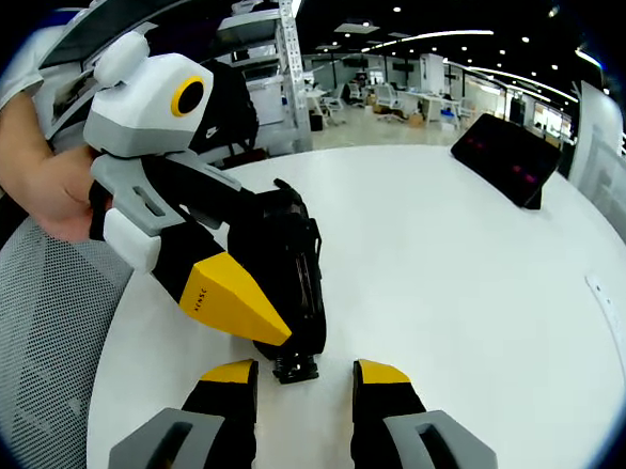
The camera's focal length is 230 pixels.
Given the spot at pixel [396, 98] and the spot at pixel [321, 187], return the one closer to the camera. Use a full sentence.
The nearer to the camera, of the spot at pixel [396, 98] and the spot at pixel [321, 187], is the spot at pixel [321, 187].
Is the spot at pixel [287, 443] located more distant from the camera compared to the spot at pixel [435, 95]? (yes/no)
no
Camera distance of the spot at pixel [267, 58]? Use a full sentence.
From the lens, the spot at pixel [267, 58] is about 155.8 cm away.
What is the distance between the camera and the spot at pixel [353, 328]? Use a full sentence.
The camera sees the spot at pixel [353, 328] at a depth of 14.6 cm.
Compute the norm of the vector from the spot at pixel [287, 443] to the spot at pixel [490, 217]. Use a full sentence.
The distance separating the spot at pixel [287, 443] and the spot at pixel [490, 217] is roughly 31.9 cm.
